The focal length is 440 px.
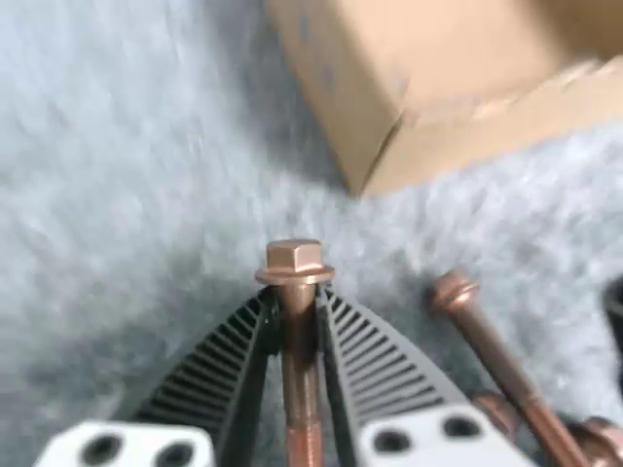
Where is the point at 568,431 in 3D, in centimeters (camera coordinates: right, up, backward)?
(8.4, -6.4, -14.3)

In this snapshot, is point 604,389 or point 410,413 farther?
point 604,389

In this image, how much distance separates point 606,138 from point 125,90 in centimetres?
19.9

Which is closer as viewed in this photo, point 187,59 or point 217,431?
point 217,431

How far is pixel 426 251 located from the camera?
0.161 m

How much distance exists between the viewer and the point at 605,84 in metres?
0.148

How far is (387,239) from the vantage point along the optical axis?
0.160 metres

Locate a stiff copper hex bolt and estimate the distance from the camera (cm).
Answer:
(294, 266), 11.9 cm

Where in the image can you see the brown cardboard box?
(389,88)

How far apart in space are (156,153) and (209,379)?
0.097 metres

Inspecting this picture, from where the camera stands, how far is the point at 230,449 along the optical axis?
0.256 ft

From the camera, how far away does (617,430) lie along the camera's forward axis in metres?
0.137

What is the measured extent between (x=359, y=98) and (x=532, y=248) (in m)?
0.089

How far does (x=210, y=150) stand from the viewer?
0.164m

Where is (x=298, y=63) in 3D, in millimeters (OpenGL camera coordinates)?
(-5, 69, -177)

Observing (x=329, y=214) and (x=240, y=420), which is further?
(x=329, y=214)

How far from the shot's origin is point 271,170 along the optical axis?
16.4 centimetres

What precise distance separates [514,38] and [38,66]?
0.659 ft

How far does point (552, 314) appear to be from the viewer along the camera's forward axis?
15.8cm
